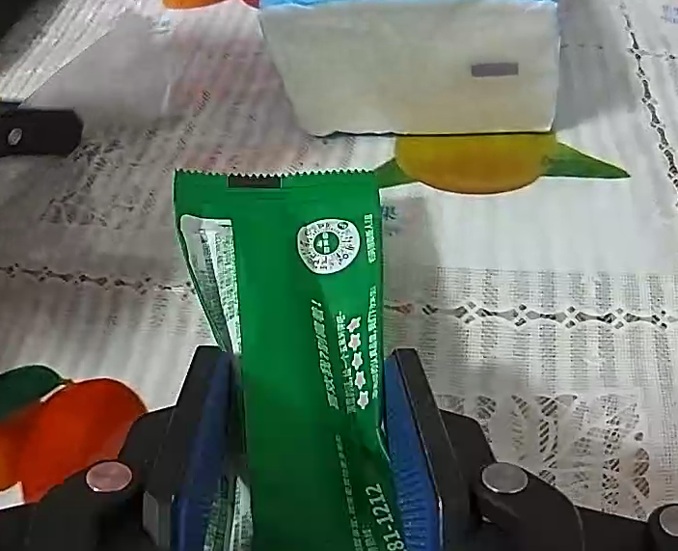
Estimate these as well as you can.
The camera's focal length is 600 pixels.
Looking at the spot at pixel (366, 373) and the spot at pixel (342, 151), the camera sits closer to the spot at pixel (366, 373).
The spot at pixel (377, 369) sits 5 in from the camera.
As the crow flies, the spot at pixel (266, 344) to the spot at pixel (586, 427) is 3 in.
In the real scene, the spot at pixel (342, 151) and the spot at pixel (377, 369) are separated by 4 in, point to point.
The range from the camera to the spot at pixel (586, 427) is 5 in.
